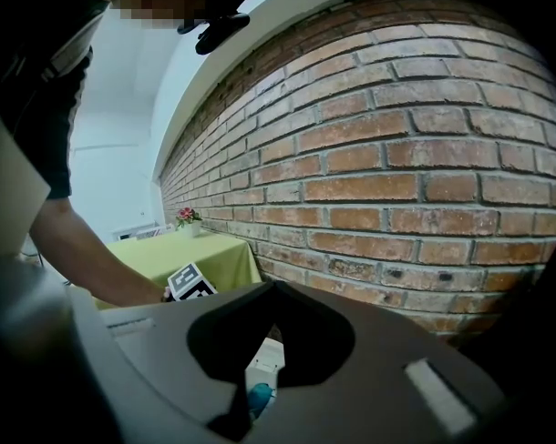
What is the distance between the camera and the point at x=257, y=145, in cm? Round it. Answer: The point at x=257, y=145 appears at a camera distance of 38 centimetres.
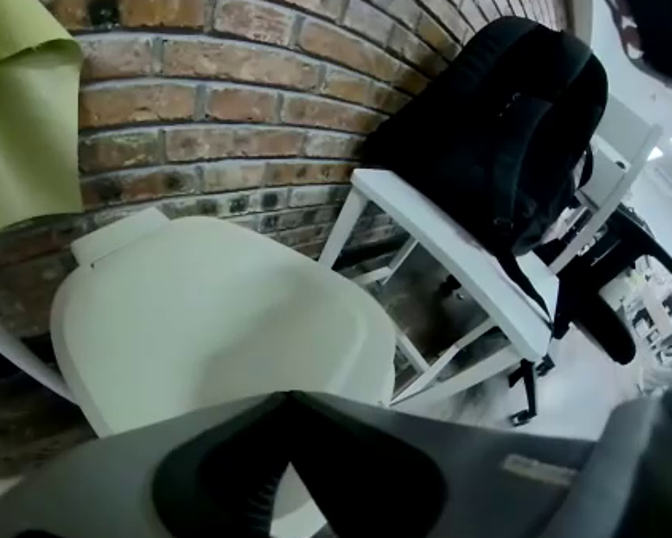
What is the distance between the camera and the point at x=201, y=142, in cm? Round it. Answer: The point at x=201, y=142 appears at a camera distance of 28 centimetres.
